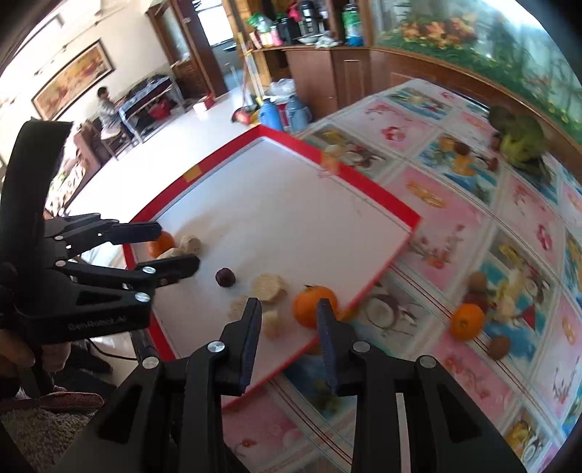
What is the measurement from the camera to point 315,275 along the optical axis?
198mm

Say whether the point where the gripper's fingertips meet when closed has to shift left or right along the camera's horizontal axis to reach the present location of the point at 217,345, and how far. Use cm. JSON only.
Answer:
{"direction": "left", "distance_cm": 2.8}

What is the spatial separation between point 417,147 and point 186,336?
38.0cm

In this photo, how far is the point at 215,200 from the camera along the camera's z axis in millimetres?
267

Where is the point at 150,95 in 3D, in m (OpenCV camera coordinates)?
(-2.028, -2.199, 2.259)

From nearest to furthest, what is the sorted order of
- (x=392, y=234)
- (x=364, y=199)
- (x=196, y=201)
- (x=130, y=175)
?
1. (x=392, y=234)
2. (x=364, y=199)
3. (x=196, y=201)
4. (x=130, y=175)

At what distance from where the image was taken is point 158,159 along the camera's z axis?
208.8 centimetres

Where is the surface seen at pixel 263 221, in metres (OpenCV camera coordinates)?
(-0.027, -0.026, 0.237)

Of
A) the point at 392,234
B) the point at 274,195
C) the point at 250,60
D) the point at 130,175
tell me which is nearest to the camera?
the point at 392,234

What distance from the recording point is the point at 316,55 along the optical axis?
1.006 metres

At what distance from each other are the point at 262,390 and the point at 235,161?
0.286 m

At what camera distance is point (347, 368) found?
70mm

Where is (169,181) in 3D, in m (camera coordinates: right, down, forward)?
(-1.051, -0.570, 1.730)

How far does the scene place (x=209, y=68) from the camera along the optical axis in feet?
8.028

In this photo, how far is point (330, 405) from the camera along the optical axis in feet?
0.461

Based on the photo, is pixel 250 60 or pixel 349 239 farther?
pixel 250 60

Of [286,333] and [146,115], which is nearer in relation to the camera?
[286,333]

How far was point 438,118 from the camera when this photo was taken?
30.4 centimetres

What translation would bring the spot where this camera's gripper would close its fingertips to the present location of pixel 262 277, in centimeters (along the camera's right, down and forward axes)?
(-2.3, -1.0, 6.1)

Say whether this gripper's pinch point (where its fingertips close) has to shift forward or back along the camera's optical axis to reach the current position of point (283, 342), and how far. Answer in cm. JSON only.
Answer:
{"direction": "forward", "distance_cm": 4.3}

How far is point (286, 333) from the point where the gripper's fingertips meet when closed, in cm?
5.9

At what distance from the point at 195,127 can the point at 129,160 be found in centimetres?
112.1

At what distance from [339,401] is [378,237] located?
0.151 m

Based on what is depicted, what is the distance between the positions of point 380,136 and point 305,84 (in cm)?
140.4

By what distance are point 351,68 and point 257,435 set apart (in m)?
1.560

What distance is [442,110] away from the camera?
319mm

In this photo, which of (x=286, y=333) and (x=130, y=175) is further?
(x=130, y=175)
